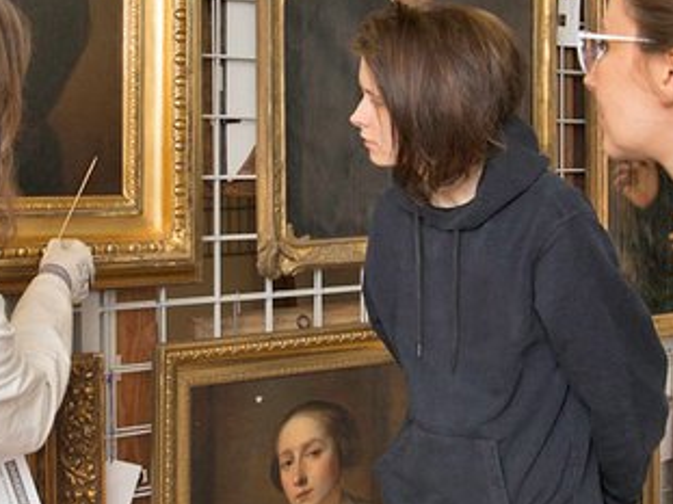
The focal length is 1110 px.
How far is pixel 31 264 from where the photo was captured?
199cm

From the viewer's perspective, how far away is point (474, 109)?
5.26 feet

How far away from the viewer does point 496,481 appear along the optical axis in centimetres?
160

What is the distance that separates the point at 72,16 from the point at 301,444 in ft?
3.38

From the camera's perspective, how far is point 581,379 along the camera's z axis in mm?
1615

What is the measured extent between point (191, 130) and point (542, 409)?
2.97ft

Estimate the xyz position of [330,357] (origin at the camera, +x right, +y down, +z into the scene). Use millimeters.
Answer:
(-15, 233, 2446)

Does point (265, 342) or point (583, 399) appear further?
point (265, 342)

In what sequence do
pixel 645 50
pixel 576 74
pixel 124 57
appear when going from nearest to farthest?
pixel 645 50, pixel 124 57, pixel 576 74

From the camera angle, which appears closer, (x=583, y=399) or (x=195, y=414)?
(x=583, y=399)

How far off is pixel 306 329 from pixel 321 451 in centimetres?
27

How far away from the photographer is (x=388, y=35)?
5.43ft

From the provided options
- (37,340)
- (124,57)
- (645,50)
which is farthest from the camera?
(124,57)

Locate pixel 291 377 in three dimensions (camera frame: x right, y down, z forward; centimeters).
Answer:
(-10, 27, 240)

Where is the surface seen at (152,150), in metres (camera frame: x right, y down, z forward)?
(-0.35, -0.20, 2.12)

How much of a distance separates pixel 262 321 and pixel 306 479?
1.20 ft

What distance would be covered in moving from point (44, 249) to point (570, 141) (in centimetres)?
151

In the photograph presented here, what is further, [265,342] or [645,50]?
[265,342]

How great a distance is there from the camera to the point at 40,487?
212 centimetres

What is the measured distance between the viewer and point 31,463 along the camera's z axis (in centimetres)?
211

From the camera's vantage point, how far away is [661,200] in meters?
3.08

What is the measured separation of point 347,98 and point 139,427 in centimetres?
82

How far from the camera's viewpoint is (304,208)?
235 cm
